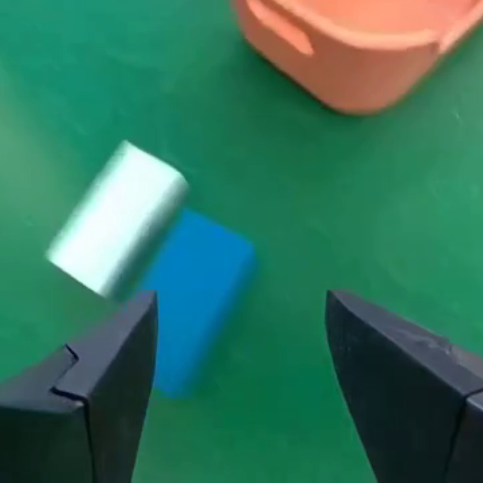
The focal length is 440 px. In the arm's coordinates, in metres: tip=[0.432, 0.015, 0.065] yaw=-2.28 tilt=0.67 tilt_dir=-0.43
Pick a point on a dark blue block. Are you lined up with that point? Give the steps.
Dark blue block: at (192, 298)
Going straight down, the gripper lands at: (272, 331)
Error right in the image ≈ -0.025 m
Error up in the image ≈ 0.010 m
Image right, in the arm's axes = (cos(yaw), sin(yaw)) = (cos(-2.28), sin(-2.28)) = (-0.651, -0.759)
Image up, in the arm's axes = (-sin(yaw), cos(yaw)) = (0.759, -0.651)
Move = error right × image right + error up × image up = -0.025 × (-0.651, -0.759) + 0.010 × (0.759, -0.651) = (0.024, 0.012) m
New position = tip + move = (0.432, 0.015) + (0.024, 0.012) = (0.456, 0.027) m
Length of the move = √(0.024² + 0.012²) = 0.027 m
Lined up (within 0.02 m)? 0.027 ≥ 0.02, so no
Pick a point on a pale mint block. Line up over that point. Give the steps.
Pale mint block: at (117, 219)
Going straight down, the gripper lands at: (272, 331)
Error right in the image ≈ -0.060 m
Error up in the image ≈ 0.044 m
Image right, in the arm's axes = (cos(yaw), sin(yaw)) = (cos(-2.28), sin(-2.28)) = (-0.651, -0.759)
Image up, in the arm's axes = (-sin(yaw), cos(yaw)) = (0.759, -0.651)
Move = error right × image right + error up × image up = -0.060 × (-0.651, -0.759) + 0.044 × (0.759, -0.651) = (0.072, 0.017) m
New position = tip + move = (0.432, 0.015) + (0.072, 0.017) = (0.504, 0.032) m
Length of the move = √(0.072² + 0.017²) = 0.074 m
Lined up to begin with (within 0.02 m)? 0.074 ≥ 0.02, so no
